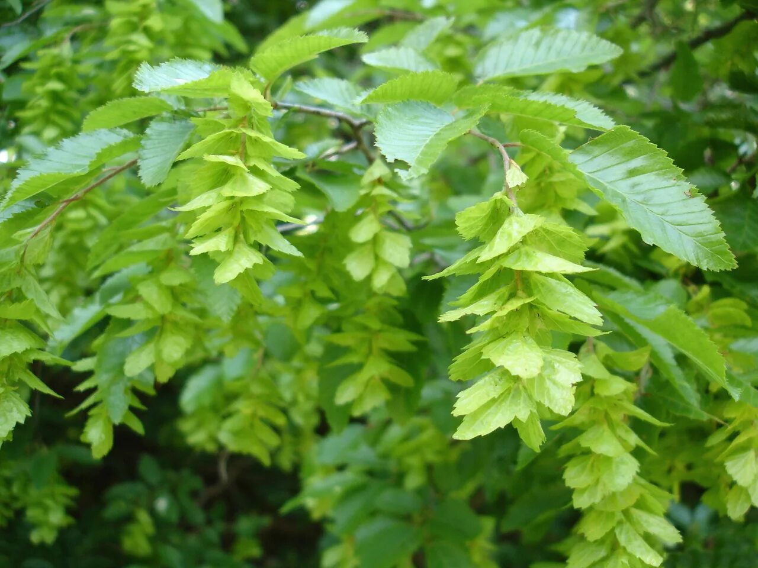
Operator: Which sits closer to the camera, the thin twig near [76, 199] or the small green leaflet near [654, 196], in this frame?
Robot: small green leaflet
